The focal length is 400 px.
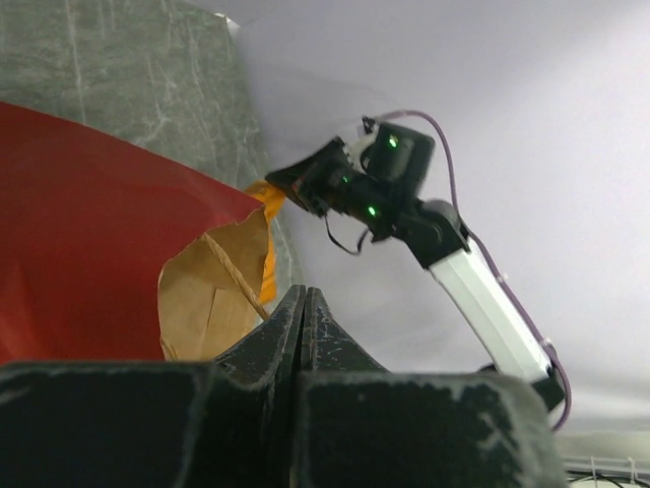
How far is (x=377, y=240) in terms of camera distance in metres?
0.500

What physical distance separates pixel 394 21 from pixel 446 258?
470 mm

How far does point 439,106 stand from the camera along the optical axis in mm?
709

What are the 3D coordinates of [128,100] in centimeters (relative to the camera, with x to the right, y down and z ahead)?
(-26.5, -19.8, 53.4)

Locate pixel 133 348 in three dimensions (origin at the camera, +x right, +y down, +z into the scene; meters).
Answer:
(-0.075, 0.040, 0.155)

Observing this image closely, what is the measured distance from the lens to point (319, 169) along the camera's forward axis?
52.8 cm

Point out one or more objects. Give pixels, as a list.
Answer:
- cord handle (236, 276)
- red bag wall (92, 234)

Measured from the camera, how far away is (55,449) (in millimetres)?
31

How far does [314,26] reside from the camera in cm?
75.3

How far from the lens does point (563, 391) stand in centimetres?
44.4

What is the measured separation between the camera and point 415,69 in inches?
27.77

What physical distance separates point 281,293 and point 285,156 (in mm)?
295

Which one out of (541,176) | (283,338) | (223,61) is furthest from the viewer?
(223,61)

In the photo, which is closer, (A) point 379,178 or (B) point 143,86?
(A) point 379,178

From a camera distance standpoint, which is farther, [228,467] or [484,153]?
[484,153]

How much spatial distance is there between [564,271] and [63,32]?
84.5 centimetres

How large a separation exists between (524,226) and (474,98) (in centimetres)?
24.5

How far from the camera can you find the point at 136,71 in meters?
0.554
